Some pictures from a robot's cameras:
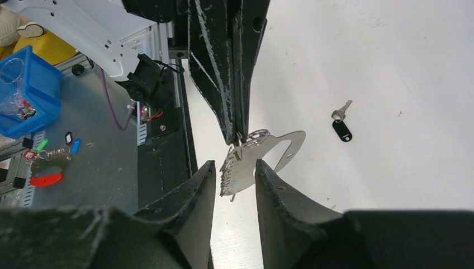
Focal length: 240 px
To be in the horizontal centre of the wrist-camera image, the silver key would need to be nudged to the left.
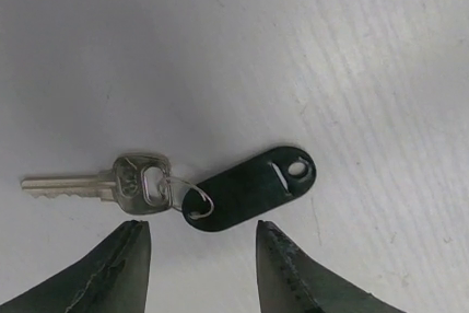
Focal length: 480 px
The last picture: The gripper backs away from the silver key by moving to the right.
